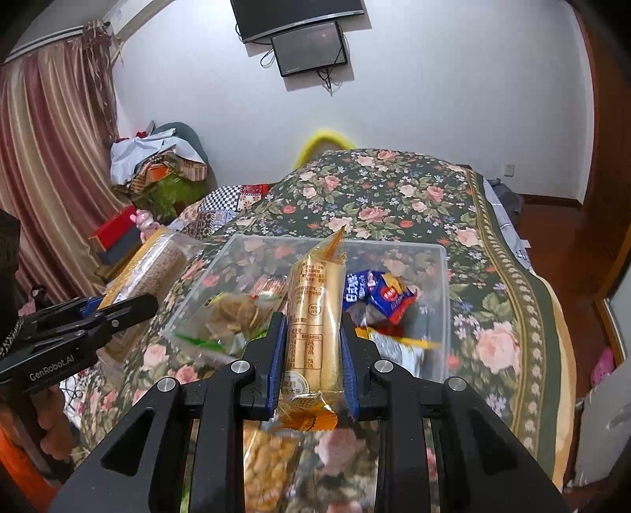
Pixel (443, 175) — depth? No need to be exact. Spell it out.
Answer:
fifty-three centimetres
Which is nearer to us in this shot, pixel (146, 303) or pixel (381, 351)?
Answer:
pixel (146, 303)
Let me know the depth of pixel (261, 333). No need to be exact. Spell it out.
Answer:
twenty-three centimetres
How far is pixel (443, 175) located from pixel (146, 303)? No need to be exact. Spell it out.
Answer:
sixty-five centimetres
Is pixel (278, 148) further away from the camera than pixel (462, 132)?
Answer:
yes
